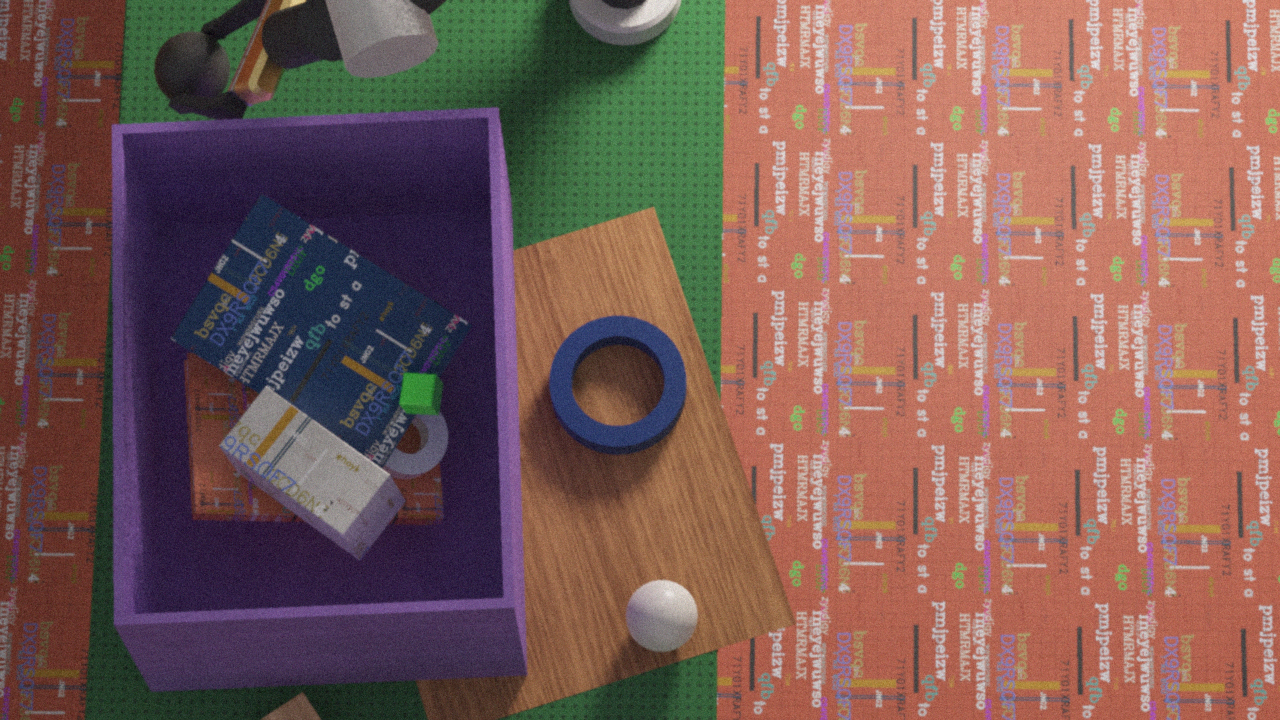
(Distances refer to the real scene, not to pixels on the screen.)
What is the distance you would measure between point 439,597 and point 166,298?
34.1cm

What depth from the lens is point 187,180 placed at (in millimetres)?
3458

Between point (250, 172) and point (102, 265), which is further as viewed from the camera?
point (102, 265)

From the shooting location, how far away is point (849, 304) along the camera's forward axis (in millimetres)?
4249

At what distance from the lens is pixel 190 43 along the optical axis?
347.3 cm

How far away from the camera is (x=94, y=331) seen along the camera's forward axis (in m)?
4.256

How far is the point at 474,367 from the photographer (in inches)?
138.45

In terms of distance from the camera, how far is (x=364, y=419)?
3372 mm

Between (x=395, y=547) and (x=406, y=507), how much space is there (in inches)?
3.07

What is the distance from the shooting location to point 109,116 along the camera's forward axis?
4324mm

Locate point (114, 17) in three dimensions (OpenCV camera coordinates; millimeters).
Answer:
(-530, -345, 4356)

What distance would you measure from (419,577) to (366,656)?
0.407ft

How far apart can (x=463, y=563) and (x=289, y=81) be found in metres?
0.443

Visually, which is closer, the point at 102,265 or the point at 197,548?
the point at 197,548

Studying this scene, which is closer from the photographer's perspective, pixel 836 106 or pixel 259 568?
pixel 259 568

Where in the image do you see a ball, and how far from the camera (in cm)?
[192,66], 346.6 cm

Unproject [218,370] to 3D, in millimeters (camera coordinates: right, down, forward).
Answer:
(-332, 8, 3407)

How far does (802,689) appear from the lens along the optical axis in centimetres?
413.3
